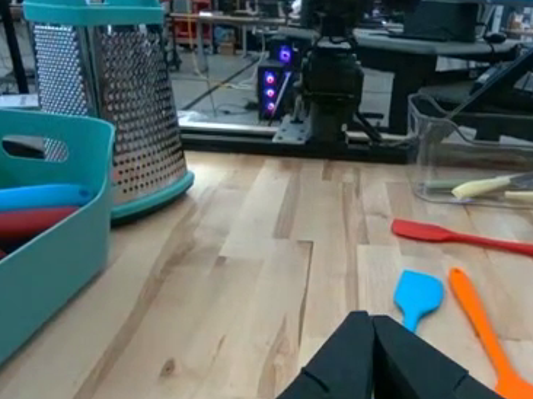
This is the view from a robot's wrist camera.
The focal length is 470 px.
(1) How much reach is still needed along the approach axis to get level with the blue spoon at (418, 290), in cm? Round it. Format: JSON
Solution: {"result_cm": 26}
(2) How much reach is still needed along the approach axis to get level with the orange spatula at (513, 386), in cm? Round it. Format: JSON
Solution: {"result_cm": 16}
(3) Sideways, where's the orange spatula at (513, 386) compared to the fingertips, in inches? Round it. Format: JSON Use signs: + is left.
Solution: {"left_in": -4}
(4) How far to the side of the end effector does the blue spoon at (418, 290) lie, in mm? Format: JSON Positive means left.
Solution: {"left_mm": -65}
